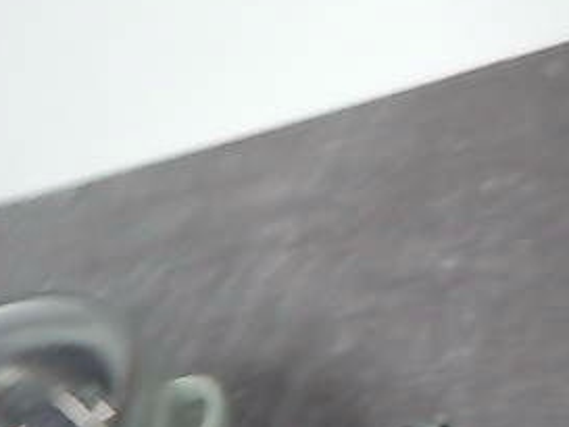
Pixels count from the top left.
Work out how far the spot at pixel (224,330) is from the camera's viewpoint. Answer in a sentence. In camera coordinates, the spot at pixel (224,330) has a depth of 26.5 in.
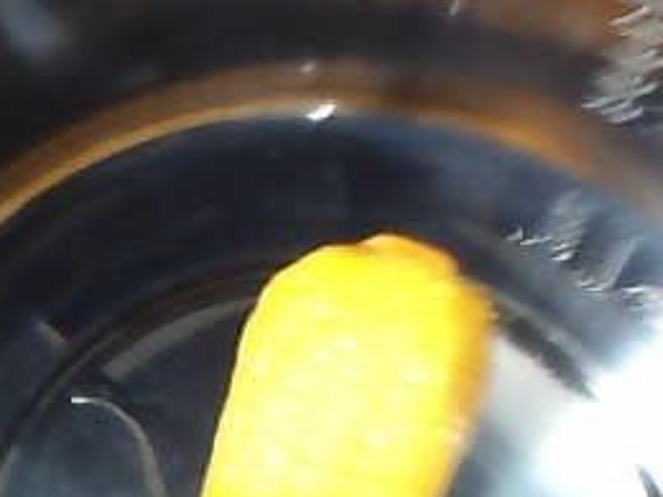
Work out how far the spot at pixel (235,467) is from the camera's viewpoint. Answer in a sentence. In camera coordinates, the spot at pixel (235,467) has a depth of 6.6 in.
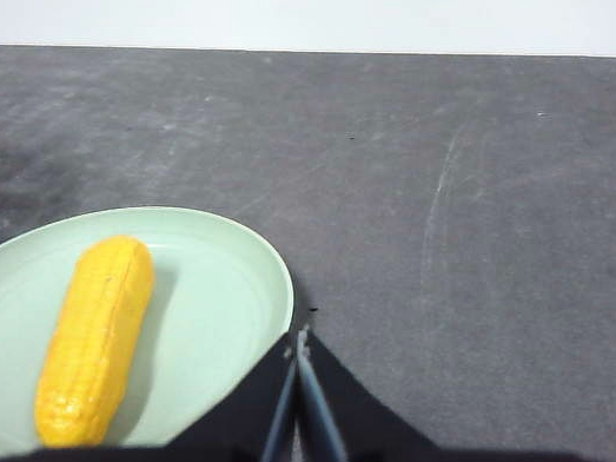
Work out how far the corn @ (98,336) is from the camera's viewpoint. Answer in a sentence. In camera coordinates, the corn @ (98,336) has a depth of 9.6 in.
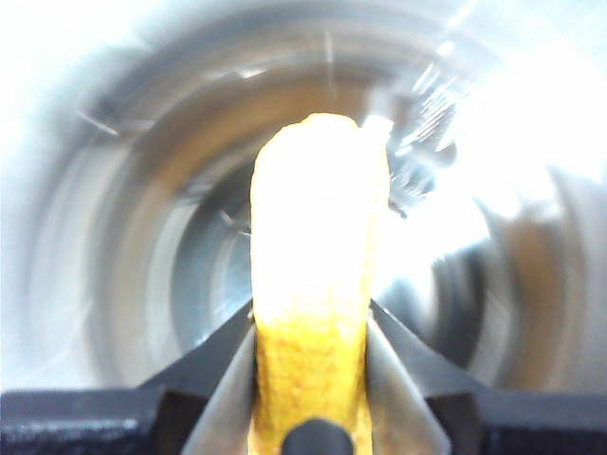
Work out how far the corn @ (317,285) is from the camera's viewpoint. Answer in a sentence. In camera coordinates, the corn @ (317,285) has a depth of 4.0 in.
